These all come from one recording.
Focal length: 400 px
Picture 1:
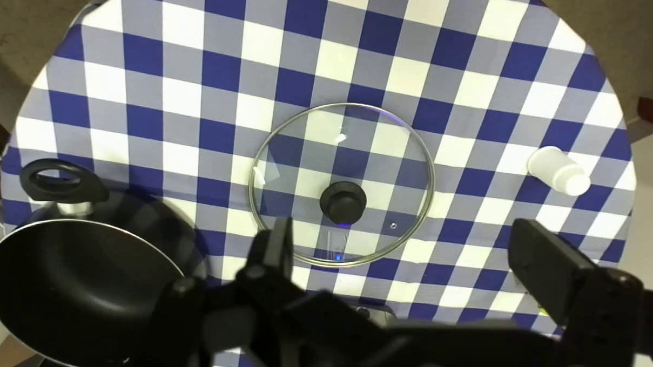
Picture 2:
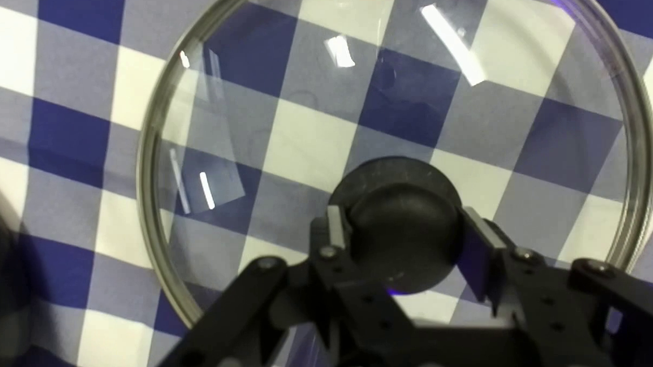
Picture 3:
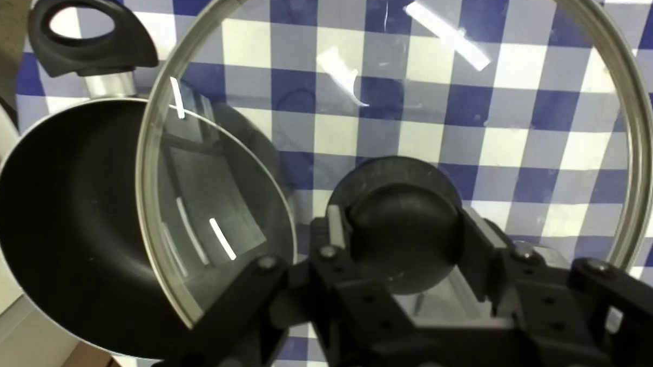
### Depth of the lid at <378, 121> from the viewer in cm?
39.8 cm

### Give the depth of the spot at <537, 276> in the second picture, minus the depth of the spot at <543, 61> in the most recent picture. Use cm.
-26.5 cm

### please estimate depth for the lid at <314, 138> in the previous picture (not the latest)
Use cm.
21.3 cm

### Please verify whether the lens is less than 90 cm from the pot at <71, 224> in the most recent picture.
Yes

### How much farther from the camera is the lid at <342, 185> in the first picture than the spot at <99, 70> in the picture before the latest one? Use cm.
28.6 cm

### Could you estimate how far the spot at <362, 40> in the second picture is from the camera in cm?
19.9 cm

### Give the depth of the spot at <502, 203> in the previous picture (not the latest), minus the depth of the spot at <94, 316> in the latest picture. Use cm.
-17.1 cm

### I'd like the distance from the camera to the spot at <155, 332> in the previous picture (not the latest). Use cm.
25.0 cm

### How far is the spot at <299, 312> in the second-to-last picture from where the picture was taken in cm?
11.6 cm

